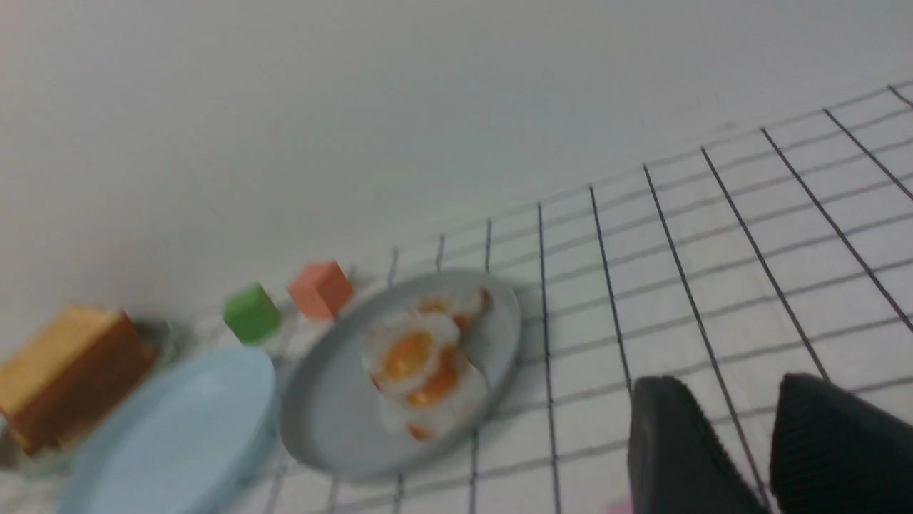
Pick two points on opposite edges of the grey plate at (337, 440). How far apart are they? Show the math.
Physical size: about 18.3 cm
Edge pixels: (289, 451), (518, 303)
Apparent size = sqrt((518 - 289)^2 + (451 - 303)^2) = 273 px
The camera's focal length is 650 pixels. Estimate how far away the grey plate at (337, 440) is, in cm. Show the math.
Depth = focal length * physical size / apparent size = 650 * 18.3 / 273 = 43.6 cm
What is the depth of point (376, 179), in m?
0.61
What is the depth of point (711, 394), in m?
0.34
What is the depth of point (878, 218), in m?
0.40
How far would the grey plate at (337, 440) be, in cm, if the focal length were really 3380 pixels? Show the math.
Depth = focal length * physical size / apparent size = 3380 * 18.3 / 273 = 226.6 cm
